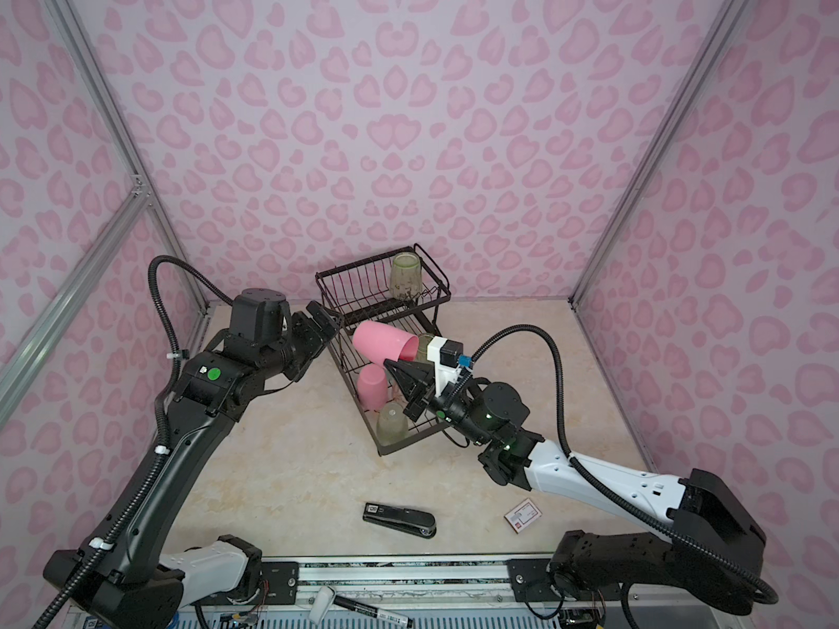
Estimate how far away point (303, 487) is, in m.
0.869
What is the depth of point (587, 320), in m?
1.227
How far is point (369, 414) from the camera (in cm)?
94.9
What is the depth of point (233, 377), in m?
0.450
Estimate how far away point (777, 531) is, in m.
0.673
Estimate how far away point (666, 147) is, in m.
0.866
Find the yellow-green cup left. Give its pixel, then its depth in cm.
(406, 267), 91.2 cm
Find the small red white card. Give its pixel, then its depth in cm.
(525, 513), 82.2 cm
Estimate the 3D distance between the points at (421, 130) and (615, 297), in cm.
70.3
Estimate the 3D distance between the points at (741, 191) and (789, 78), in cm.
17.5
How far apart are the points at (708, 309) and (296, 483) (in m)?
0.944
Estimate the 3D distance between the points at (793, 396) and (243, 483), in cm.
103.4
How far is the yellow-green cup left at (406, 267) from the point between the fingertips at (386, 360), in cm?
31.7
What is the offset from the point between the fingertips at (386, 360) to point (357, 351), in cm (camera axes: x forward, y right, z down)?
5.4, -5.1, -1.3
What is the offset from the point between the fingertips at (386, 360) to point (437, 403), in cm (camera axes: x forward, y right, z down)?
-5.0, 7.9, 6.6
